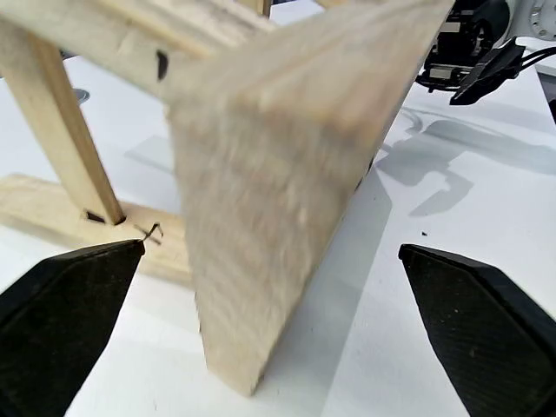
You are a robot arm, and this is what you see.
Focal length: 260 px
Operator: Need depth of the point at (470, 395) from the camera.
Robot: Approximately 6.6 cm.
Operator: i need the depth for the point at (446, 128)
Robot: Approximately 33.9 cm.
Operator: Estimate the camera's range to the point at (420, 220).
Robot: Approximately 23.1 cm.
